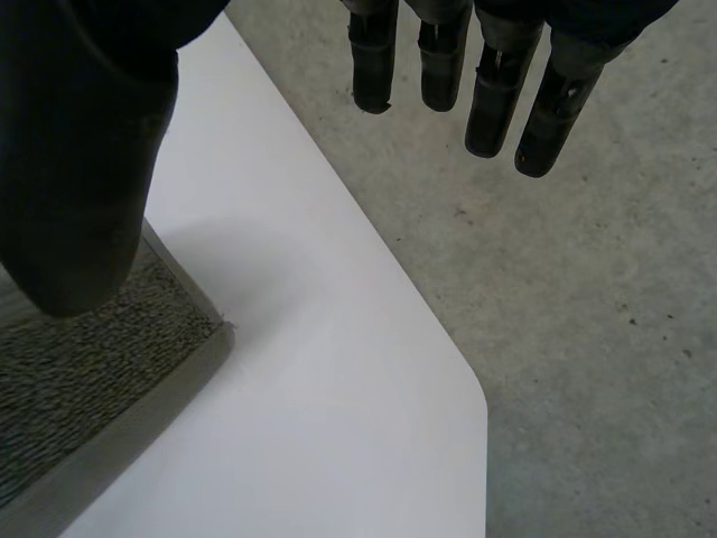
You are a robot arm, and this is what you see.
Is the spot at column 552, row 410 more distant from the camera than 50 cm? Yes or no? Yes
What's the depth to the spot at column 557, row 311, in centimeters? Around 56.8 cm
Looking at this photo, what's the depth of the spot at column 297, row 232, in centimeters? Around 42.9 cm
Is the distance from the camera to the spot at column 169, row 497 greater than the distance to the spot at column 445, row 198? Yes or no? No
